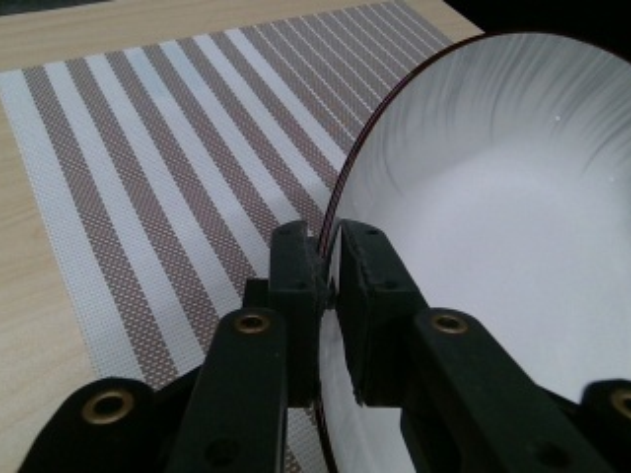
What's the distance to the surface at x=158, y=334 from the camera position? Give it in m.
0.162
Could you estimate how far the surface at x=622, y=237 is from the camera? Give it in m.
0.173
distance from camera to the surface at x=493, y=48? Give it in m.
0.136
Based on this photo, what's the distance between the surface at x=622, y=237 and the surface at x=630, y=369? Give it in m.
0.050
